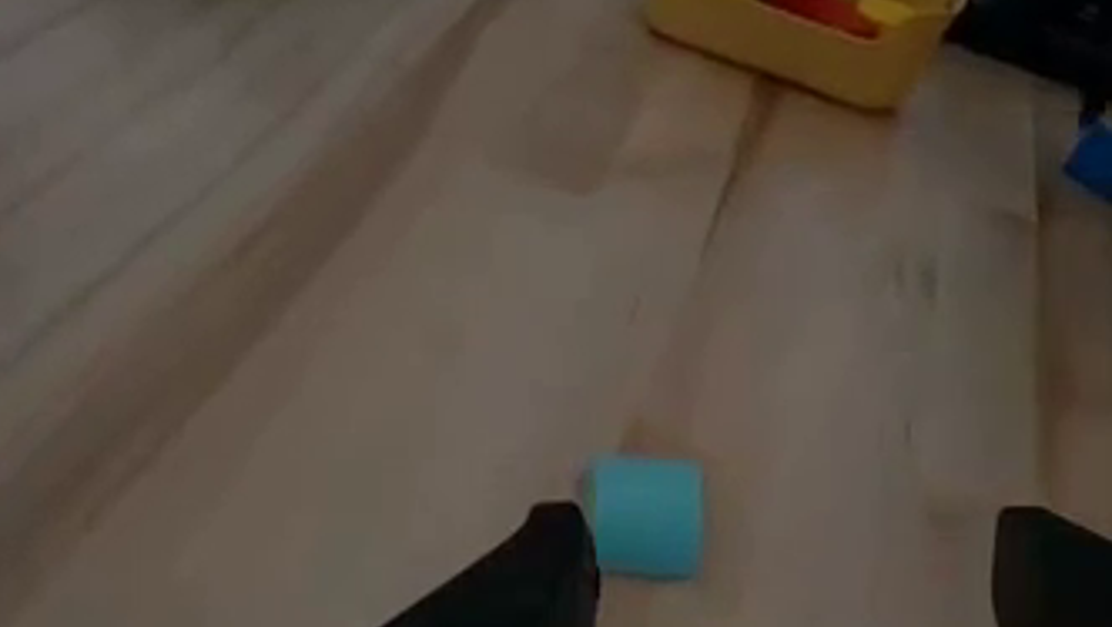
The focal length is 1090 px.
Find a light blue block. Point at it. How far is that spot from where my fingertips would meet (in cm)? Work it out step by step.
Where the fingertips would meet: at (812, 566), depth ≈ 11.0 cm
Light blue block: at (644, 518), depth ≈ 28.8 cm
Forward = object depth - fingertip depth = 28.8 - 11.0 = 17.8 cm
Right of the fingertips ≈ -2.8 cm
Down from the fingertips ≈ 1.8 cm
Distance = sqrt(forward^2 + right^2 + down^2) = sqrt(17.8^2 + (-2.8)^2 + 1.8^2) = 18.1 cm
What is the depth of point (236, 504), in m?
0.28
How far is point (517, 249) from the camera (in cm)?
37.7
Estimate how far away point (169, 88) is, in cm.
39.0
